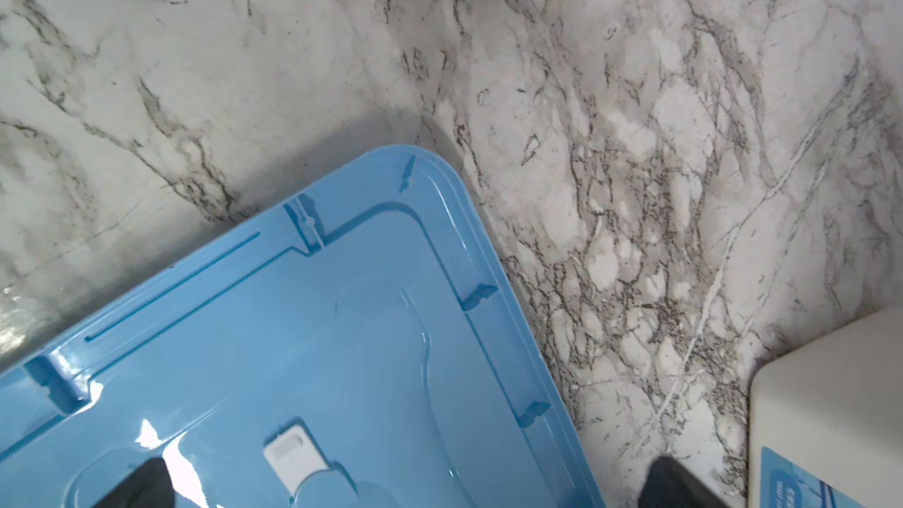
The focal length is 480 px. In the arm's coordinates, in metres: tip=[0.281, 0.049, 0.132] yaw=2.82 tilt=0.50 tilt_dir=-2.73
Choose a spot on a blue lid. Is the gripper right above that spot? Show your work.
Blue lid: pixel (321, 364)
Going straight down, the gripper lands at: (292, 302)
Error right in the picture ~ 0.012 m
Error up in the picture ~ -0.029 m
Picture right, in the arm's axes = (cos(yaw), sin(yaw)) = (cos(2.82), sin(2.82)) = (-0.949, 0.316)
Picture up, in the arm's axes = (-sin(yaw), cos(yaw)) = (-0.316, -0.949)
Move = error right * picture right + error up * picture up = 0.012 * (-0.949, 0.316) + (-0.029) * (-0.316, -0.949) = (-0.002, 0.031) m
Goal = tip + move = (0.281, 0.049) + (-0.002, 0.031) = (0.279, 0.080) m
Distance to move = sqrt((-0.002)**2 + 0.031**2) = 0.031 m
Lined up (within 0.02 m)? 0.031 >= 0.02, so no
